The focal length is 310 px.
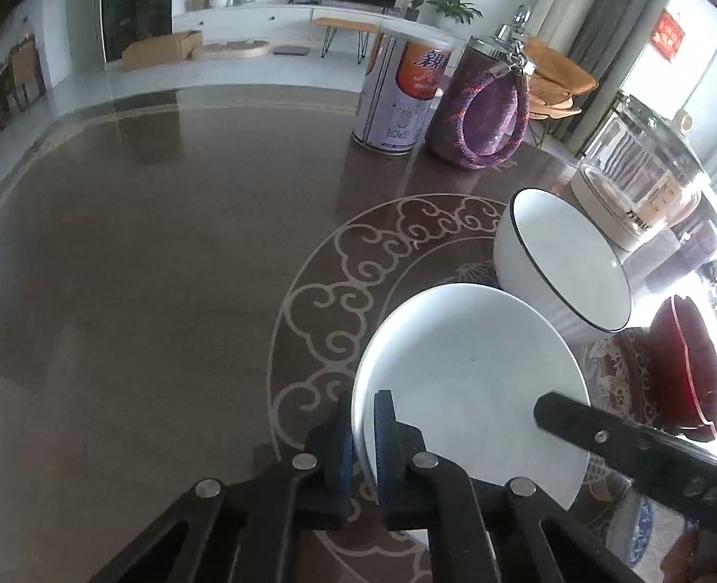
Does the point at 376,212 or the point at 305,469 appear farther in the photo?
the point at 376,212

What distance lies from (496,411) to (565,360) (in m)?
0.04

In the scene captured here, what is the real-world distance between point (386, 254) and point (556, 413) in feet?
0.47

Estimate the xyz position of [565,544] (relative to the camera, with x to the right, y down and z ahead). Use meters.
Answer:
(0.047, 0.055, 0.040)

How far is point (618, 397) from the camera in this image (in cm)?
18.5

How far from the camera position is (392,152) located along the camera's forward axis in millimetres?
274

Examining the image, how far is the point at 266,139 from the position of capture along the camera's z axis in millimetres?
258

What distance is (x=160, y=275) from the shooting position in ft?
0.55

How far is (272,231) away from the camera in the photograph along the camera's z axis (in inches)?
7.88

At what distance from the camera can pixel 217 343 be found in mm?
154

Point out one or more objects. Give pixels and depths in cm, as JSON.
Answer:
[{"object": "dark brown worktop", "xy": [130, 286], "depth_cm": 15.9}, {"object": "smaller plain white bowl", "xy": [470, 387], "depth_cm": 14.6}]

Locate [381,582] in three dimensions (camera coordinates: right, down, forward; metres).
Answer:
(0.011, 0.140, 0.102)

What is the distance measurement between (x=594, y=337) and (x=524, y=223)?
0.298 feet

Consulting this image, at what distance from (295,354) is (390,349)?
0.06 meters

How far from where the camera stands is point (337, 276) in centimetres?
19.0

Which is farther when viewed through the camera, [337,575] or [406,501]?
[337,575]

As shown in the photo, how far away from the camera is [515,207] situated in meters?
0.17

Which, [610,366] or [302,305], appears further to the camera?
[610,366]
